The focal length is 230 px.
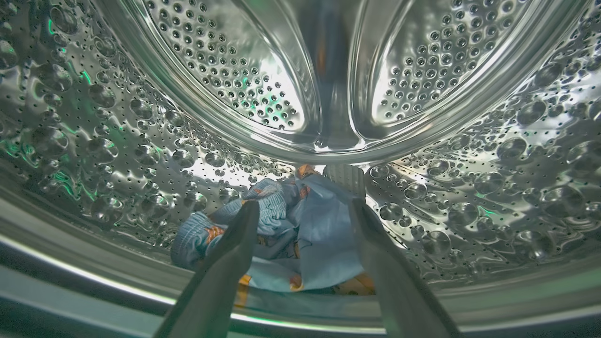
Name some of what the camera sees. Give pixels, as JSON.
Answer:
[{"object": "shiny perforated steel drum", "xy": [226, 71]}]

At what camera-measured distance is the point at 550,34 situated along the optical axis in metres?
0.19
